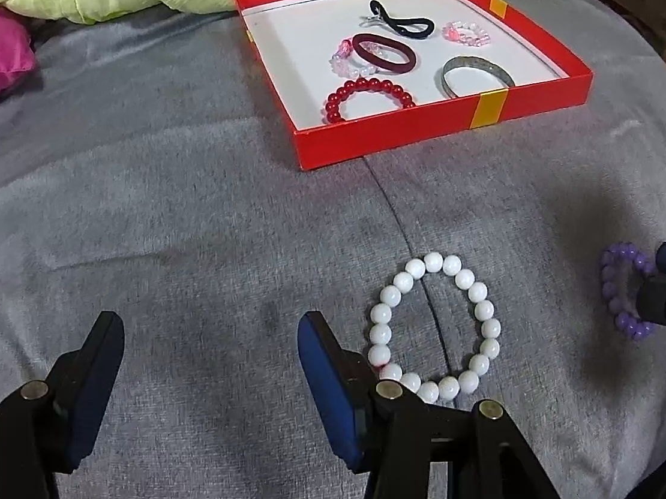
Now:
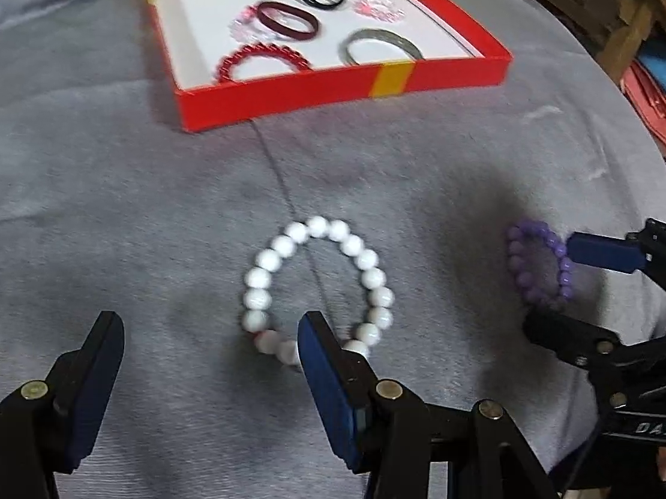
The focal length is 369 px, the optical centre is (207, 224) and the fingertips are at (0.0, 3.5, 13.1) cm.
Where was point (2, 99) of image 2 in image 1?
[109, 137]
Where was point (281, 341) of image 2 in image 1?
[401, 374]
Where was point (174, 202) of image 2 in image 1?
[297, 240]
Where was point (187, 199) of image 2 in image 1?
[310, 237]
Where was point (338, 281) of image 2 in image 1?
[452, 314]
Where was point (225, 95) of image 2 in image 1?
[338, 134]
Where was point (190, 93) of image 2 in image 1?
[305, 133]
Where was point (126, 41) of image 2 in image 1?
[229, 78]
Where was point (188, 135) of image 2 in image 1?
[303, 173]
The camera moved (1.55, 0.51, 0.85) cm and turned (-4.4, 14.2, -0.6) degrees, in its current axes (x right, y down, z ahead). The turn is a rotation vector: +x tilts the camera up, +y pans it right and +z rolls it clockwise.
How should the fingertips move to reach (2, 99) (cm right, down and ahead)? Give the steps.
Match in image 1: (109, 137)
Lens distortion: too large to triangulate
Depth by eye ≈ 25.0 cm
Right of the camera ≈ -16.5 cm
Down from the camera ≈ -10.1 cm
From the fingertips = (right, down, depth) − fingertips = (-16.5, -10.1, 25.0) − (0.0, 3.5, 13.1) = (-16.5, -13.6, 11.9) cm
Between the fingers? no
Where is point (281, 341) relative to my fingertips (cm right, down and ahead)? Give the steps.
Match in image 1: (401, 374)
Lens distortion: too large to triangulate
Depth by eye ≈ 13.8 cm
Right of the camera ≈ 2.9 cm
Down from the camera ≈ 4.6 cm
From the fingertips = (right, down, depth) − fingertips = (2.9, 4.6, 13.8) − (0.0, 3.5, 13.1) = (2.9, 1.1, 0.7) cm
Between the fingers? maybe
